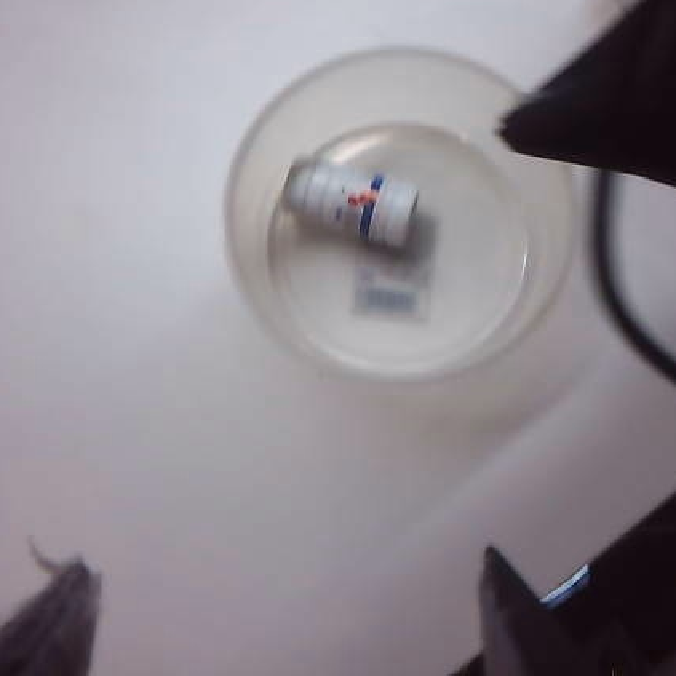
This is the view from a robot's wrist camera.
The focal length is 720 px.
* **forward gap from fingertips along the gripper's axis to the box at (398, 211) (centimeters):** 26.0
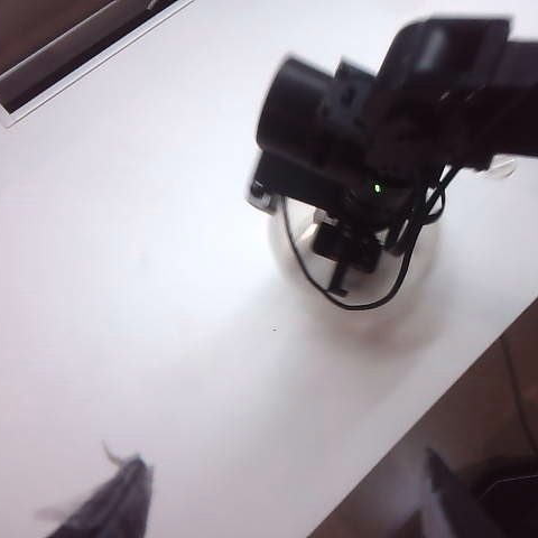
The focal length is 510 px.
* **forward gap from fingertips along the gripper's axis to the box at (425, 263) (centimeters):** 39.6
